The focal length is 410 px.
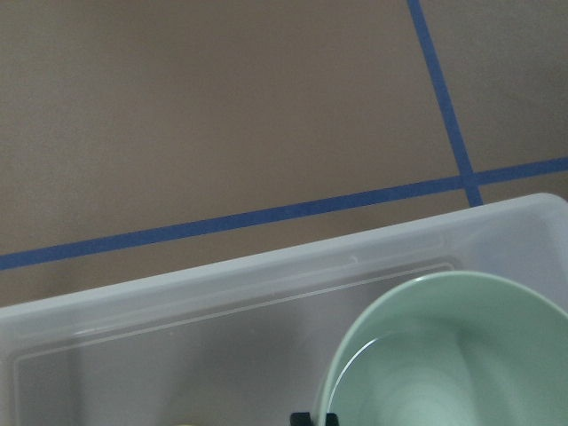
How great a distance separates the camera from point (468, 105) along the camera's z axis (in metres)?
0.311

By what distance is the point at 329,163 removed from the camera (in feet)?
0.972

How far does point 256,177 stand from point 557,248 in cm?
21.6

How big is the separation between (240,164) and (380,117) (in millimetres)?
110

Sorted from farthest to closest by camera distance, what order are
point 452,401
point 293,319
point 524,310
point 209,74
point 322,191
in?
point 209,74 > point 322,191 > point 293,319 > point 452,401 > point 524,310

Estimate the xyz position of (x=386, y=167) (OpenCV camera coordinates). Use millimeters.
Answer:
(74, -34, 297)

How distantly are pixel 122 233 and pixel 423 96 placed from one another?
9.48 inches

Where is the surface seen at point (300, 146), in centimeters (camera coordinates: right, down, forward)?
(1.2, -4.9, 29.9)

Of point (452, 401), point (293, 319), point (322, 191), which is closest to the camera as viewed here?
point (452, 401)

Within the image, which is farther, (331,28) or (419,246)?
(331,28)

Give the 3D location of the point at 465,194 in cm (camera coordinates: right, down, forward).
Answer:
(12.9, -1.4, 29.3)

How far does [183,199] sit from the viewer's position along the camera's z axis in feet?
0.940

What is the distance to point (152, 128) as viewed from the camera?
0.299m

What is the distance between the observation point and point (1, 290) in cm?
26.7

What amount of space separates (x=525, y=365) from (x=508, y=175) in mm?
153

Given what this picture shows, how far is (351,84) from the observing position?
0.312m

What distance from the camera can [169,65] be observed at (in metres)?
0.312

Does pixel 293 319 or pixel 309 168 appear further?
pixel 309 168

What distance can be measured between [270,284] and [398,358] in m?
0.093

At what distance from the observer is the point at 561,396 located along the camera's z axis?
18.3 centimetres

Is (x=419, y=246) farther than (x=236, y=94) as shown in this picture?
No

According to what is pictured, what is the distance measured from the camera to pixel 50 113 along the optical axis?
300mm

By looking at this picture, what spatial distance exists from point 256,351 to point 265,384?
21 mm
